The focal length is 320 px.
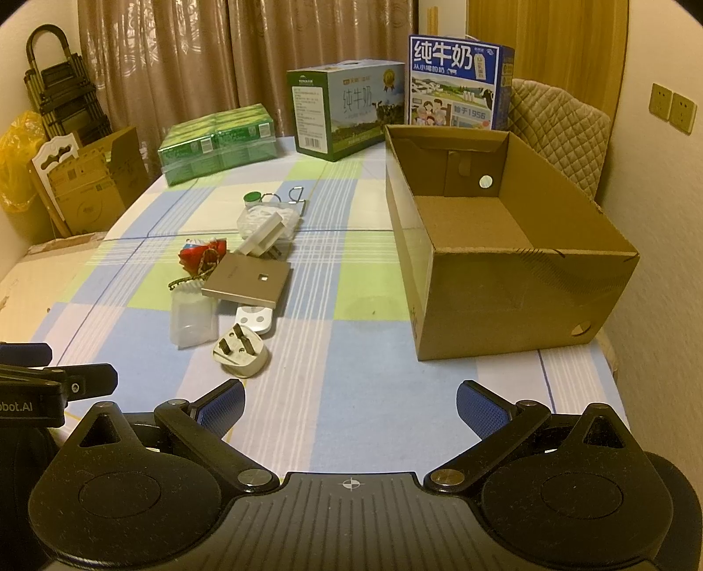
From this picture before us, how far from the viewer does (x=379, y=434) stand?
0.852 feet

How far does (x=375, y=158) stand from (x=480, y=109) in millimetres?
259

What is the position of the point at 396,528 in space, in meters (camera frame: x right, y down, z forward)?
(0.007, 0.037, 0.044)

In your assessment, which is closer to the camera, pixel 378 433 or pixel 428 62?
pixel 378 433

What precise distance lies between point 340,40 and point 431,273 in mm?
1521

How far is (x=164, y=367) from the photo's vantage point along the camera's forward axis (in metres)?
0.311

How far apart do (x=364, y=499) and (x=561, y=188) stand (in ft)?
1.386

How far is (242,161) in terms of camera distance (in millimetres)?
660

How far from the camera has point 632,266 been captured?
8.69 inches

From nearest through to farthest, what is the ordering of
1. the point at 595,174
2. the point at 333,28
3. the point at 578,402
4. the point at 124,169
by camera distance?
1. the point at 578,402
2. the point at 595,174
3. the point at 124,169
4. the point at 333,28

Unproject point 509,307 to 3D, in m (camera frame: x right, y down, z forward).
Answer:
(0.134, 0.003, 0.255)

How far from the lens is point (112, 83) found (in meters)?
1.207

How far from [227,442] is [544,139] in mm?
914

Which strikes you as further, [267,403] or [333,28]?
[333,28]

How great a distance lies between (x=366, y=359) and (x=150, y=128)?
1943 millimetres

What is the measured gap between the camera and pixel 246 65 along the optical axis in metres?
1.192

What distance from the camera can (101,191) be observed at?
98.5cm

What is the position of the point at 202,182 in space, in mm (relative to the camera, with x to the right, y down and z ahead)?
(-323, -266, 630)

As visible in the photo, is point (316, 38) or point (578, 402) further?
point (316, 38)

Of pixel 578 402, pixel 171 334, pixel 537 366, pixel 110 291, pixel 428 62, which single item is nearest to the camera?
pixel 578 402

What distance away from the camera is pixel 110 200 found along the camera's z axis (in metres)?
1.023

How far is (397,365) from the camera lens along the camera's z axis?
0.308 meters

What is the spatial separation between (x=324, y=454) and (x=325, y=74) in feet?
2.021
